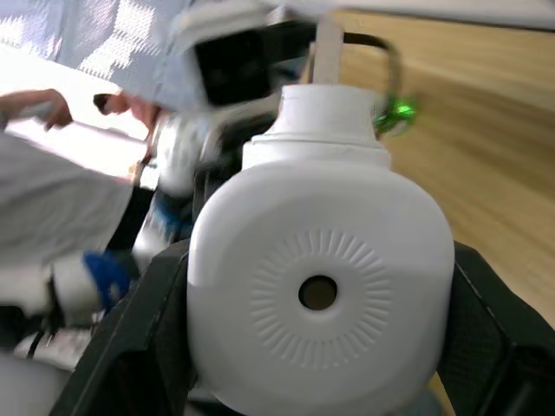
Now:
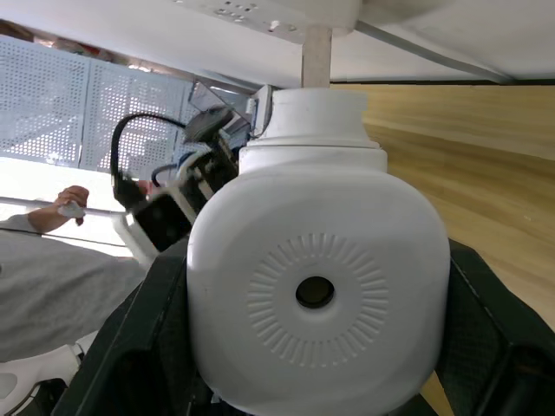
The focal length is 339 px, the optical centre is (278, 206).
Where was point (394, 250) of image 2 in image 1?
moved
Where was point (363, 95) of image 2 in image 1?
moved
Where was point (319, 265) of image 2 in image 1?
moved
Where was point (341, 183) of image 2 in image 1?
moved
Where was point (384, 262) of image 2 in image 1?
moved
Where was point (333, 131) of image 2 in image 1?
moved
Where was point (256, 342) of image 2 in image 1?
moved
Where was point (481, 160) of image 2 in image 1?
[548, 128]
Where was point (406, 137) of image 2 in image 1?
[454, 88]
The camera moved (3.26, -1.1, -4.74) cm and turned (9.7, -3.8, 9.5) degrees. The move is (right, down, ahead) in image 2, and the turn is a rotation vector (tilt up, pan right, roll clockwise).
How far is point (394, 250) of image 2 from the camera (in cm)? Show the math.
In image 1: it moved, so can't triangulate
Depth ≈ 7.0 cm
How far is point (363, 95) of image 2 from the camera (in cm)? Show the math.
In image 1: it moved, so can't triangulate
Depth ≈ 7.8 cm
